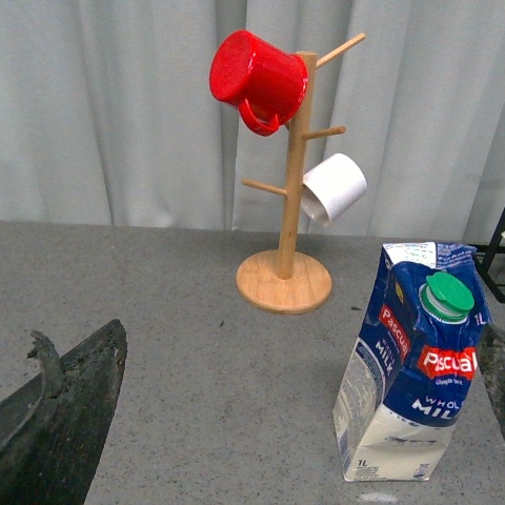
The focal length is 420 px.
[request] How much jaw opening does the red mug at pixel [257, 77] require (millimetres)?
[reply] Around 94 millimetres.
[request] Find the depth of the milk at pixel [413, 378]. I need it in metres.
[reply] Around 0.266 metres.
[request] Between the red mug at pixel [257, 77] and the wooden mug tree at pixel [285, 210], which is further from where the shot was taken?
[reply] The wooden mug tree.
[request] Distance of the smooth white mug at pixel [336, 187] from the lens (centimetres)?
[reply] Around 49.6 centimetres.
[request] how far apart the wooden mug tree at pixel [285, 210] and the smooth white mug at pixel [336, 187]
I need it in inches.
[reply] Around 2.6 inches.
